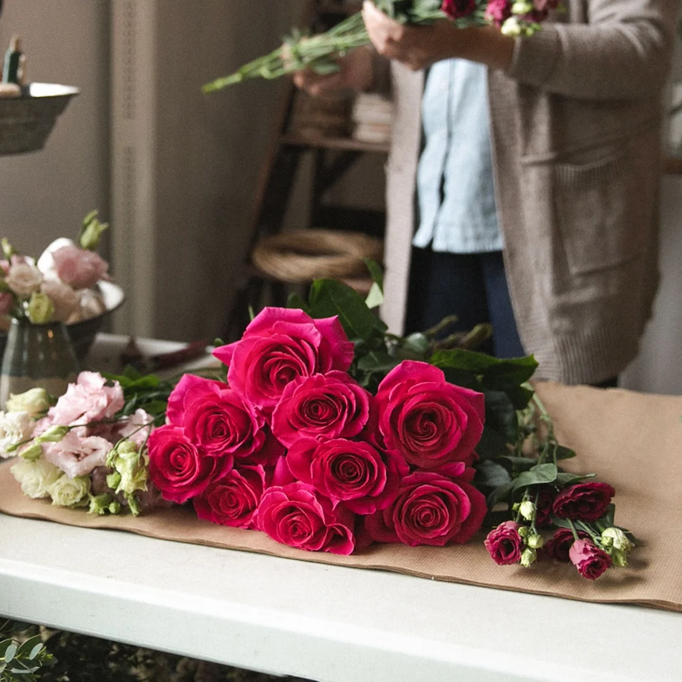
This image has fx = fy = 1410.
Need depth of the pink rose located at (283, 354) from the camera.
~39.1 inches
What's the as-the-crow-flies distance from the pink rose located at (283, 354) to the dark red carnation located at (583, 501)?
~9.2 inches
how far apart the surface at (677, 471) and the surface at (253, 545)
~13.5 inches
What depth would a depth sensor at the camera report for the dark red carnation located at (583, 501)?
~38.8 inches
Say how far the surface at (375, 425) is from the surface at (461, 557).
~4.4 inches
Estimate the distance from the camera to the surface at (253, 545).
~39.5 inches
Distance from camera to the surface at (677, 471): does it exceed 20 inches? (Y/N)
Y
